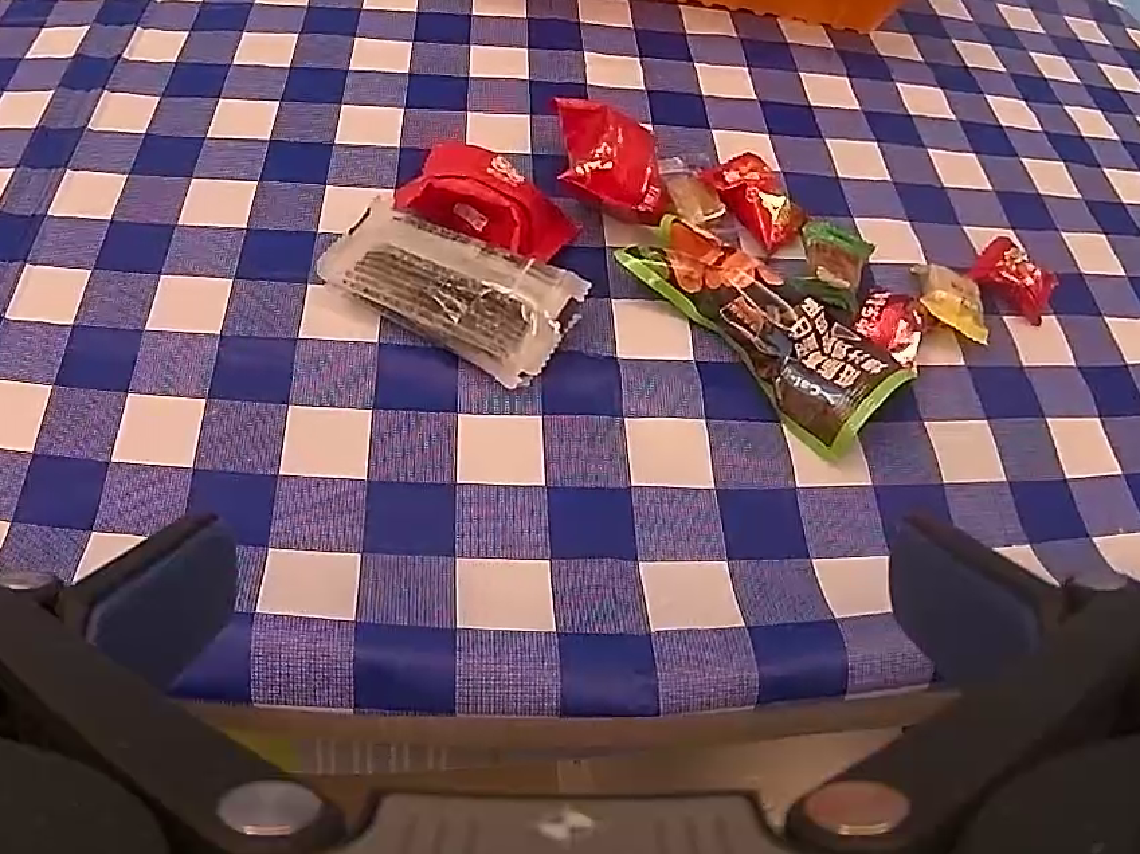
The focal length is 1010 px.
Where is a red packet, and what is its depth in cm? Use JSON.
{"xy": [467, 188], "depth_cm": 36.8}
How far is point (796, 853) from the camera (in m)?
0.056
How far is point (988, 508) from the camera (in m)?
0.324
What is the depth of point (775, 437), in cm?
33.6
